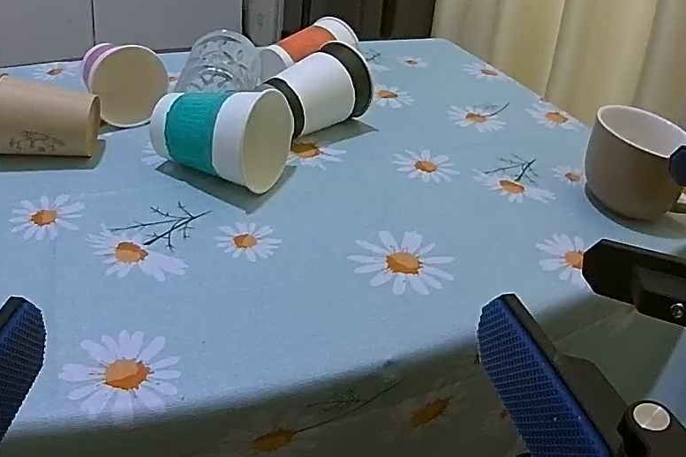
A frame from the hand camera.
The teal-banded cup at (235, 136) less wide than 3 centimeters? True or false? false
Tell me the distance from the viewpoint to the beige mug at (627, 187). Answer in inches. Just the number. 14.3
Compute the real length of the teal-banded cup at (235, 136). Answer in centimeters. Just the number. 10.7
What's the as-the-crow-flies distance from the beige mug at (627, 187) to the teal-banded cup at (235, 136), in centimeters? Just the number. 30.9
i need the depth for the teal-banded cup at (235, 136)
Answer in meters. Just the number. 0.368
